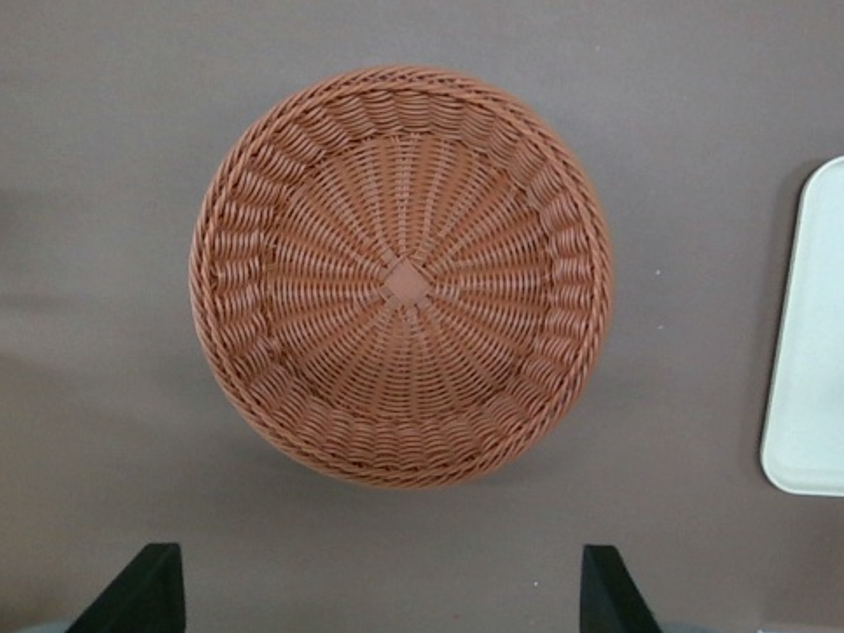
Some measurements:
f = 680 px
[INFO] true width of the basket at (401, 275): 291 mm
